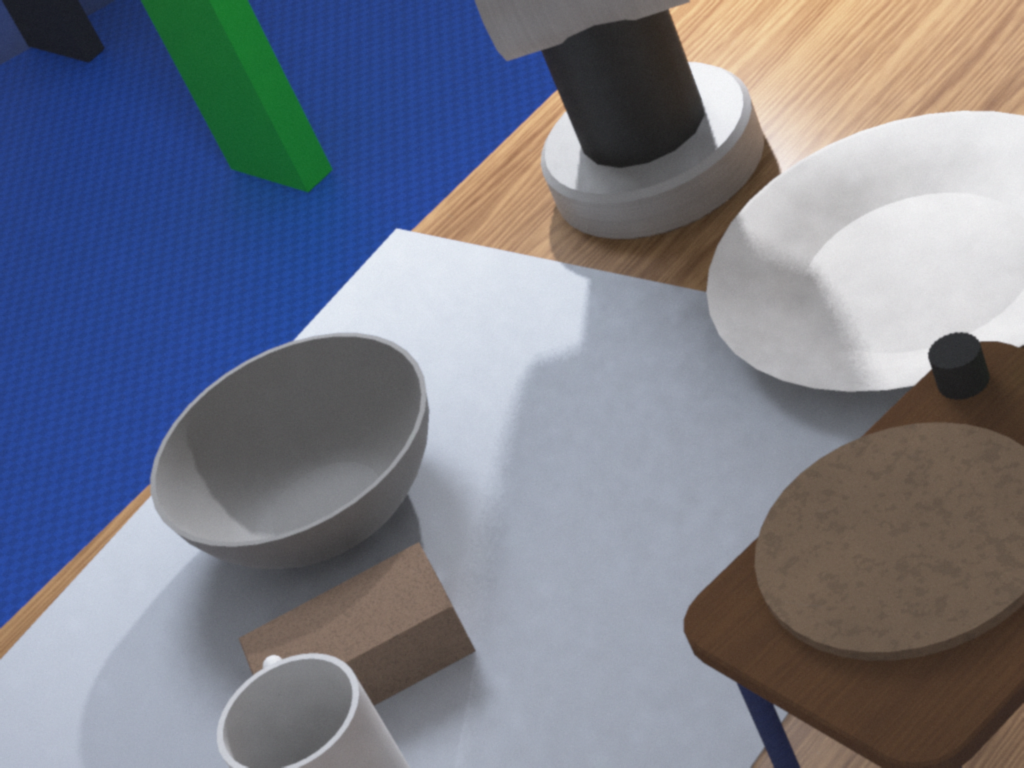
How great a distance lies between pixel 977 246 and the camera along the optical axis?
1266 mm

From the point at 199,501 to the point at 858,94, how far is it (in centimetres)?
46.2

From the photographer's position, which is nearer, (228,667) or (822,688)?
(822,688)

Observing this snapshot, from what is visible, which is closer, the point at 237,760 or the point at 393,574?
the point at 237,760

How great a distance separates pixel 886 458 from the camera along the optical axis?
2.507 feet

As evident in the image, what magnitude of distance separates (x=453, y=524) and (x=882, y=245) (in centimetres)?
28.1

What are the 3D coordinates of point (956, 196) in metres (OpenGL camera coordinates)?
(0.245, 0.103, -1.303)

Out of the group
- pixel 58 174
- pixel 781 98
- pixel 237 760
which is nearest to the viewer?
pixel 237 760

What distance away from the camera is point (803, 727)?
1.07 meters

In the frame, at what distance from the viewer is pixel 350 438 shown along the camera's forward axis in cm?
132.5

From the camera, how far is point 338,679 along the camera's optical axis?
3.516 ft

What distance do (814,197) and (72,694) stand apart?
492 millimetres

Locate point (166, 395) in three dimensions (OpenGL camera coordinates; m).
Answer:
(-0.422, -0.014, -2.884)

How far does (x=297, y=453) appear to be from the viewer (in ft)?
4.37

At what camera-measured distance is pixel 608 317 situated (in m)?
1.34

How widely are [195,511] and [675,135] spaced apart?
0.35 metres

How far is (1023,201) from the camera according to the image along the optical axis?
4.186 ft
